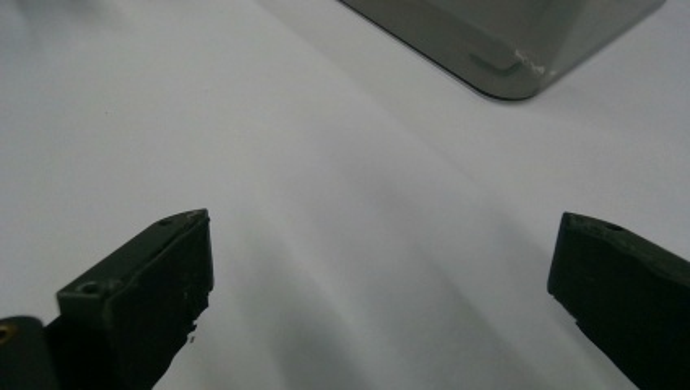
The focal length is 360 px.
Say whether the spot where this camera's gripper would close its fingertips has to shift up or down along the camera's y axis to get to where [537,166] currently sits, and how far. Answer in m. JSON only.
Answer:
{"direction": "up", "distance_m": 0.019}

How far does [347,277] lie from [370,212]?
0.092 feet

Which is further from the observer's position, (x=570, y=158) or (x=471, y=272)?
(x=570, y=158)

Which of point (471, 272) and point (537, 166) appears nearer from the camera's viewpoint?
point (471, 272)

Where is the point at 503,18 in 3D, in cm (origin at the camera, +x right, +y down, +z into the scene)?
(9.3, -10.3, 20.6)

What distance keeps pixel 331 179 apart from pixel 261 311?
59 millimetres

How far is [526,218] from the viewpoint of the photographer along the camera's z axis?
0.137m

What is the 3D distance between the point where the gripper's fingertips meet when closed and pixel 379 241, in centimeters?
2.4

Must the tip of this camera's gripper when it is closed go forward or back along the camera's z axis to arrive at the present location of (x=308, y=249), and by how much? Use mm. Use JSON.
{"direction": "forward", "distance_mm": 20}

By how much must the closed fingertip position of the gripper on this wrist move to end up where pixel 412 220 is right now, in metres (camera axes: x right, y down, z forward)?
(0.018, 0.003, 0.025)

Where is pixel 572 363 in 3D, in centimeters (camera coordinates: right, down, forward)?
(7.1, 5.3, 10.9)

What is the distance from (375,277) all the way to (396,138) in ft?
0.214

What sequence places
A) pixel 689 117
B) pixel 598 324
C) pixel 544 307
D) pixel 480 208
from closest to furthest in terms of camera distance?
pixel 598 324, pixel 544 307, pixel 480 208, pixel 689 117

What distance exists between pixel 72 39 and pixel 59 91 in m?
0.048

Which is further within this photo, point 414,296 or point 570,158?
point 570,158

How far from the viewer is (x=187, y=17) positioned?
0.219 m

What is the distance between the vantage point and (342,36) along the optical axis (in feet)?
0.663

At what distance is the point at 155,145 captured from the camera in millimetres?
162

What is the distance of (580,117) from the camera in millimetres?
165

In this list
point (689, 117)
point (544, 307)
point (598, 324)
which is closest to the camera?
point (598, 324)

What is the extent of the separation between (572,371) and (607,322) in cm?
5.4

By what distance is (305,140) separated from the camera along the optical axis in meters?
0.161

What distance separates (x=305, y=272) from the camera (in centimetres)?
12.7

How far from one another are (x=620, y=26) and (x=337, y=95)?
168 millimetres

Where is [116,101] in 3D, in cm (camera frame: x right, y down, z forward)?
(-11.7, -4.8, 18.0)

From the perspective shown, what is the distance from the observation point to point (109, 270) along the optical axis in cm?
6.0

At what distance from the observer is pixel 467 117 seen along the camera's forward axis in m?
0.166
